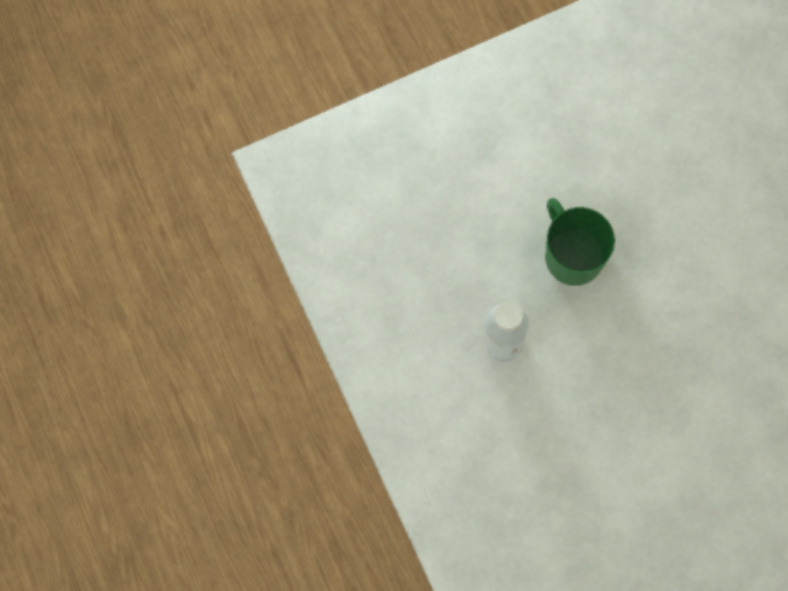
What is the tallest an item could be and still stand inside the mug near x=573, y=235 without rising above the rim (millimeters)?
70 mm

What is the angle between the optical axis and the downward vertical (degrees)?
15°

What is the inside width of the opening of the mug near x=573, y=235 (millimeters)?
75 mm

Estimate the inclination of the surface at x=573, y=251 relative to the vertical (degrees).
90°

